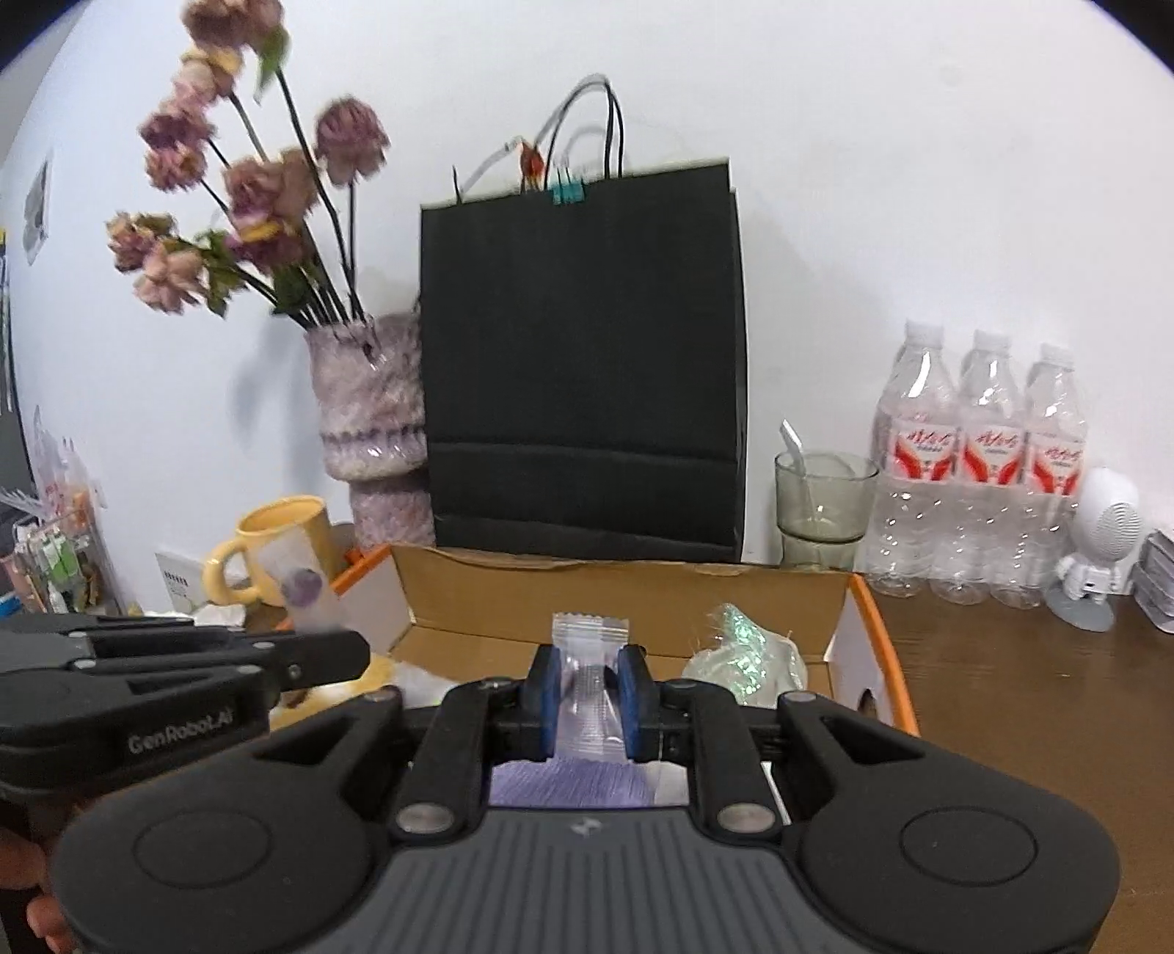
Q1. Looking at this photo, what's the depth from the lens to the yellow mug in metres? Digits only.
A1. 0.469

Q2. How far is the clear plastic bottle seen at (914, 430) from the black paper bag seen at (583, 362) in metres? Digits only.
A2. 0.254

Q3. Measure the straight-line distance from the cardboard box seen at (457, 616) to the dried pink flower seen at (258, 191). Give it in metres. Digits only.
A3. 0.365

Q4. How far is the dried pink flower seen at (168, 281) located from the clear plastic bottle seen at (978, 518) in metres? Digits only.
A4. 0.717

